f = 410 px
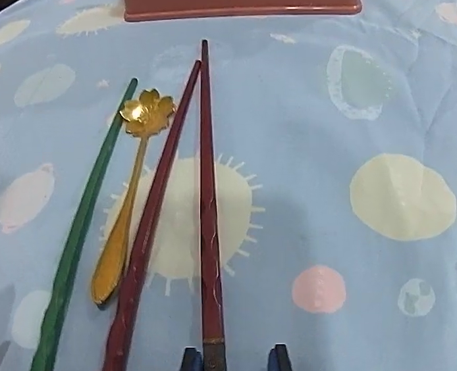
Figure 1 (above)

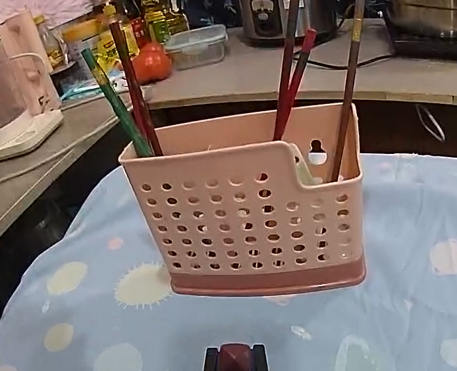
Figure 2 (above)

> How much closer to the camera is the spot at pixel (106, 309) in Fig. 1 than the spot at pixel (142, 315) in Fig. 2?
22.7cm.
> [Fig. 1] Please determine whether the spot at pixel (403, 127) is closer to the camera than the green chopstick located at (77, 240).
No.
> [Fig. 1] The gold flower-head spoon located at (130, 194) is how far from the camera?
17.6cm.
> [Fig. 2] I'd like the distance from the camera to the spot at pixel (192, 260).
35.8cm.
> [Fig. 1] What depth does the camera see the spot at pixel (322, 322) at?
12.7cm.
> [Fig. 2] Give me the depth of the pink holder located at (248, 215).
31.7cm.
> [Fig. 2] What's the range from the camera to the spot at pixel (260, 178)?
30.2cm.
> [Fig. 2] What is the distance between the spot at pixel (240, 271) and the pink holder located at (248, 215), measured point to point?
6.3cm.
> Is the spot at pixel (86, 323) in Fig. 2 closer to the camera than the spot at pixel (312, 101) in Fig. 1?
No.
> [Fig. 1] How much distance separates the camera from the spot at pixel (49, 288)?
14.7cm.
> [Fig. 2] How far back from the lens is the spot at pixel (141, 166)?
31.2cm.
